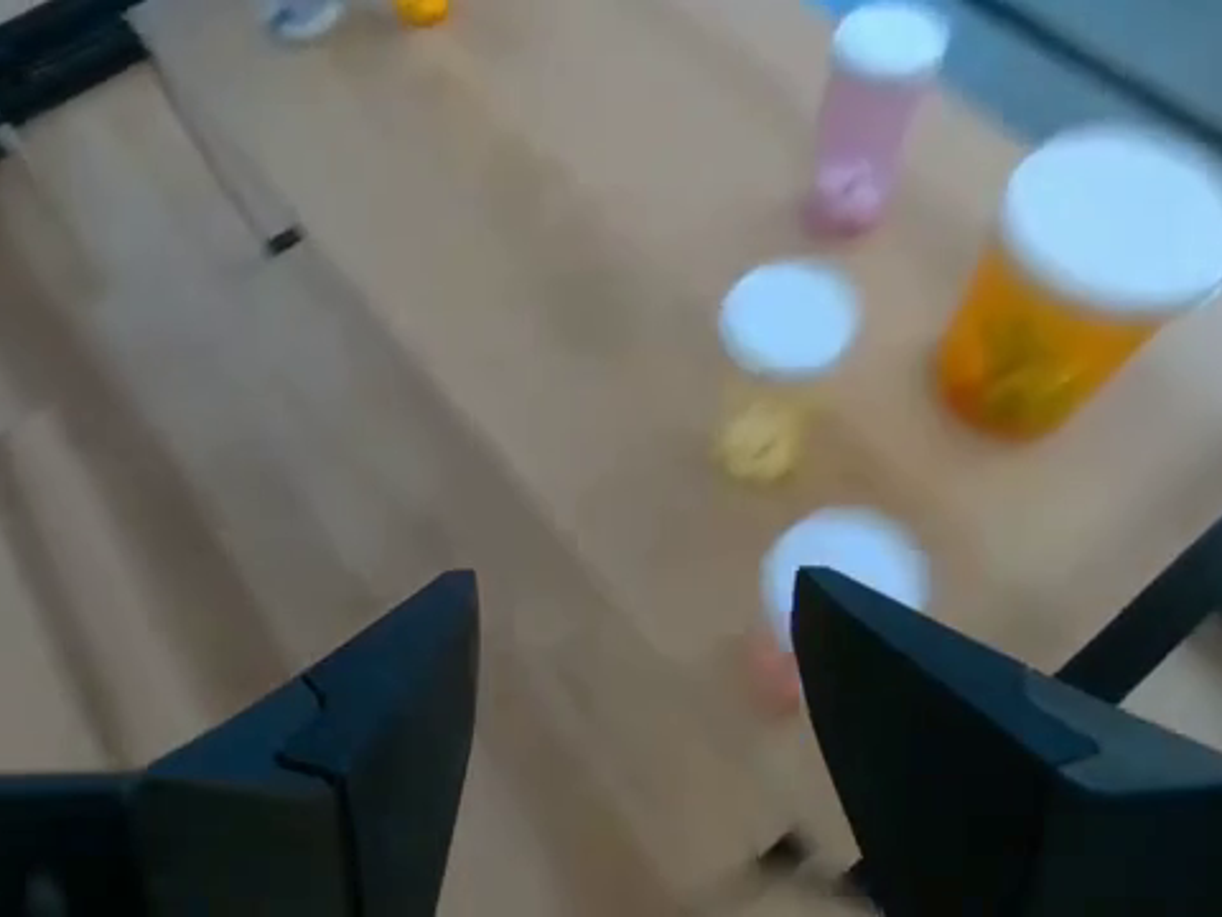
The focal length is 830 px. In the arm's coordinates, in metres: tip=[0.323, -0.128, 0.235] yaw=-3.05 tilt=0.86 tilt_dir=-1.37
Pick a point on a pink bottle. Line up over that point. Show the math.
Pink bottle: pixel (869, 115)
Spot straight below the gripper: (673, 802)
Gap right in the image ≈ 0.059 m
Gap up in the image ≈ 0.142 m
Image right, in the arm's axes = (cos(yaw), sin(yaw)) = (cos(-3.05), sin(-3.05)) = (-0.996, -0.091)
Image up, in the arm's axes = (-sin(yaw), cos(yaw)) = (0.091, -0.996)
Move = gap right · image right + gap up · image up = 0.059 · (-0.996, -0.091) + 0.142 · (0.091, -0.996) = (-0.046, -0.147) m
New position = tip + move = (0.323, -0.128) + (-0.046, -0.147) = (0.277, -0.275) m
Distance to move = √((-0.046)² + (-0.147)²) = 0.154 m
Lined up already (within 0.02 m)? 0.154 ≥ 0.02, so no
